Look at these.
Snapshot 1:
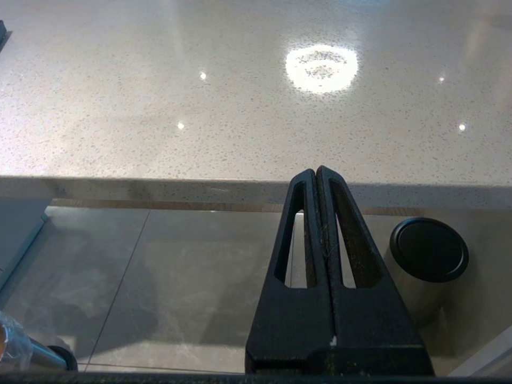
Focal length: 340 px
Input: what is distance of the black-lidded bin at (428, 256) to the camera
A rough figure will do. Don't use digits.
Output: thirty-four inches
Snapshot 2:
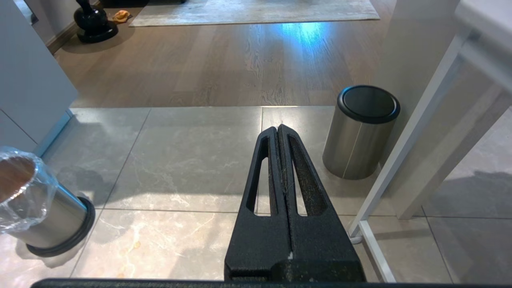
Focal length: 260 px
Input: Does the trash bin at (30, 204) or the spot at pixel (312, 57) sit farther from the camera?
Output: the spot at pixel (312, 57)
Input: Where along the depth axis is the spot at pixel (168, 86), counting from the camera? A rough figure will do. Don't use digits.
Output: fifty-eight inches
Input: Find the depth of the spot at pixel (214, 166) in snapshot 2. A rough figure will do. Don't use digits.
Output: forty-three inches
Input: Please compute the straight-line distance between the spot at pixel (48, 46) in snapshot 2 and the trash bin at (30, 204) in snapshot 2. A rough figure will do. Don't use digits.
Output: sixty-two inches
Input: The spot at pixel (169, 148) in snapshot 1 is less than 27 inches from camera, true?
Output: yes
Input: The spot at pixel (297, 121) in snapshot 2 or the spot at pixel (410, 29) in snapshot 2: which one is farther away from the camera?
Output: the spot at pixel (297, 121) in snapshot 2
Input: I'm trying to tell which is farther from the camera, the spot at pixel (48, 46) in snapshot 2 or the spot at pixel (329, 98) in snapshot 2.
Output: the spot at pixel (48, 46) in snapshot 2
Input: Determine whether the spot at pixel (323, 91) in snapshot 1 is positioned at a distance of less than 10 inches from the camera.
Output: no
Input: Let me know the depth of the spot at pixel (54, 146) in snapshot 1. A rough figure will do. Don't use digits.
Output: seventeen inches
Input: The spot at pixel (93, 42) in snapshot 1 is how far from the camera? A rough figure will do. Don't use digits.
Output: twenty-four inches
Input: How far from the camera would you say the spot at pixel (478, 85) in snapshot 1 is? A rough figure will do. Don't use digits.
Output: seventeen inches
